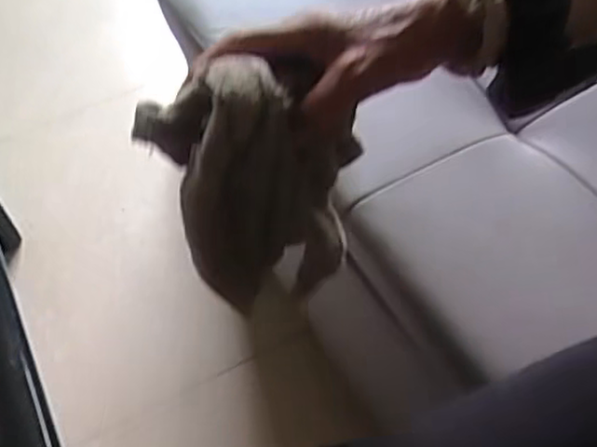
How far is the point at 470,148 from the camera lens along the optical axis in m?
0.694

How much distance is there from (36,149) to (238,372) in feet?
1.925

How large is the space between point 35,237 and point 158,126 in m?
0.838

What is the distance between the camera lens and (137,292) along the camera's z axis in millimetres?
1135

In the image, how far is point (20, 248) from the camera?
3.838 feet

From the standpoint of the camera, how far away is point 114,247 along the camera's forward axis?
117.8 cm

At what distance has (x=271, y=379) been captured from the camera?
3.452 feet

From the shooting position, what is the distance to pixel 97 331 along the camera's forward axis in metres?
1.090

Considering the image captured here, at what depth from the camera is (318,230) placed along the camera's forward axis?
1.659 feet

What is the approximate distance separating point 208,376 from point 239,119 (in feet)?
2.334

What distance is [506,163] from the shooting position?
68.8cm

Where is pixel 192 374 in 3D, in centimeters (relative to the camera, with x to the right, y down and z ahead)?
(-15.8, 22.2, 105.2)

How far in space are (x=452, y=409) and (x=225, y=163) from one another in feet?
0.837

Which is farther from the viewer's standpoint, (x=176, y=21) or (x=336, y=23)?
(x=176, y=21)

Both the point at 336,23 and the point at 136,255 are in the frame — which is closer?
the point at 336,23

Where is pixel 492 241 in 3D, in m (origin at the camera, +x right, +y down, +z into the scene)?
(0.174, 0.015, 0.655)

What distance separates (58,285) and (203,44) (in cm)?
50.1

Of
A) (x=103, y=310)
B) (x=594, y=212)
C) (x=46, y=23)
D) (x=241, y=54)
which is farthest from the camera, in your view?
(x=46, y=23)

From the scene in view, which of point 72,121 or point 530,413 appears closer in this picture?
point 530,413

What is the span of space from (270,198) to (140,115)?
0.098 metres

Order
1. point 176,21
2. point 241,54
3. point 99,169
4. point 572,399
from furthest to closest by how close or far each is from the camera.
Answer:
point 99,169
point 176,21
point 572,399
point 241,54

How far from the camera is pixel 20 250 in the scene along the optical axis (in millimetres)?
1170

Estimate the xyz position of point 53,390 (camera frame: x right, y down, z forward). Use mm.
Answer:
(-348, 236, 999)
